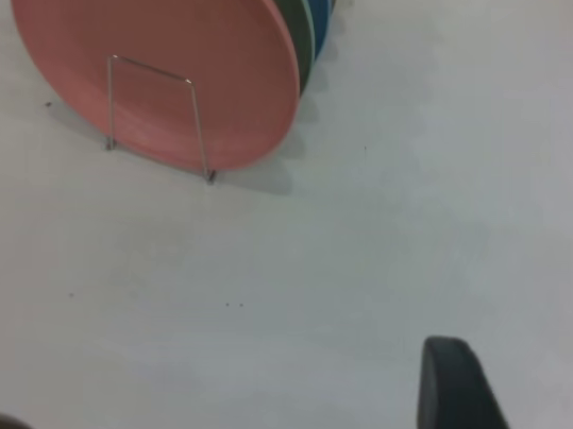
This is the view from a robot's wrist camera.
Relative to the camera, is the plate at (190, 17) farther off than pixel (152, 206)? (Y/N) N
